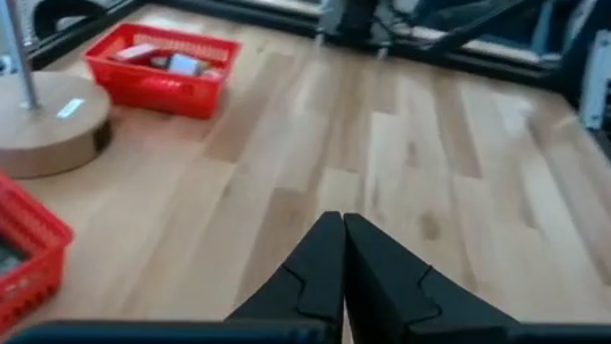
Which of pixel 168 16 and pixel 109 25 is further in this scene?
pixel 168 16

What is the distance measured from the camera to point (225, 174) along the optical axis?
0.420 metres

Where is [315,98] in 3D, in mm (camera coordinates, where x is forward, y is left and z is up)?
(561, -13, 96)

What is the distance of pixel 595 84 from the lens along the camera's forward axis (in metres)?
0.643

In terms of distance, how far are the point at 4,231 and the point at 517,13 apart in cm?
70.9

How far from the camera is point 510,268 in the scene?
381 mm

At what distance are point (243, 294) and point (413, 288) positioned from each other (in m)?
0.270

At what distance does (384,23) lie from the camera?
2.308 ft

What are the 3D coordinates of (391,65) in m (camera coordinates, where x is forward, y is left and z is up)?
(0.679, -0.135, 0.168)

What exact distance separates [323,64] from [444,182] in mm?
279

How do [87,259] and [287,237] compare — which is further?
[287,237]

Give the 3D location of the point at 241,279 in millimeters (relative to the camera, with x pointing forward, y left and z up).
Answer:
(330, 50, -82)

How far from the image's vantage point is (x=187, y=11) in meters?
0.728

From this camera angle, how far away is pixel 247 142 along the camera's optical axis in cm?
46.4

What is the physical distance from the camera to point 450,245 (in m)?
0.393

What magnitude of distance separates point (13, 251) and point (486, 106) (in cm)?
58.7

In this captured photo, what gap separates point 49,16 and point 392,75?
1.624 feet

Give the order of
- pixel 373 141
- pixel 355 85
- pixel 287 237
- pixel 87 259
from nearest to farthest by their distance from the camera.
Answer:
pixel 87 259
pixel 287 237
pixel 373 141
pixel 355 85

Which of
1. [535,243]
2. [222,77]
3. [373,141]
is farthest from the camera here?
[373,141]

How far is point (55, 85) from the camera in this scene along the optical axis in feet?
1.419

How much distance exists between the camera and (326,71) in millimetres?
630

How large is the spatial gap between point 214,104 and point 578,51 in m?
0.579

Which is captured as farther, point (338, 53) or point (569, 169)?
point (338, 53)
